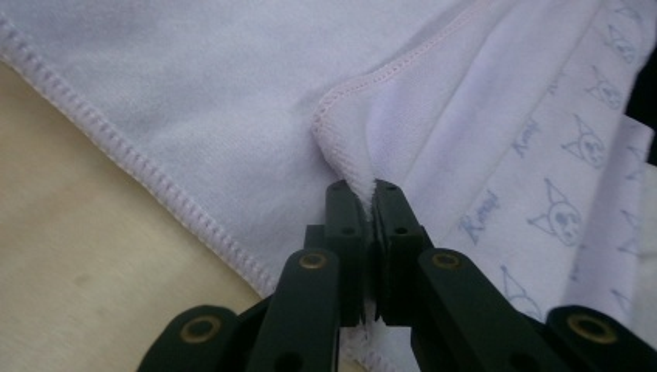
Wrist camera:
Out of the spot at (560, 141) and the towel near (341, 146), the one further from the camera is the spot at (560, 141).
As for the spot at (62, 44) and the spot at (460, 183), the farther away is the spot at (460, 183).
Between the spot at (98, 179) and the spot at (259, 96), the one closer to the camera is the spot at (98, 179).
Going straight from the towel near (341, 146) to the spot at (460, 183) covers 6.7 centimetres.
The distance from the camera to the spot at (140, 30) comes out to 10.9 centimetres.
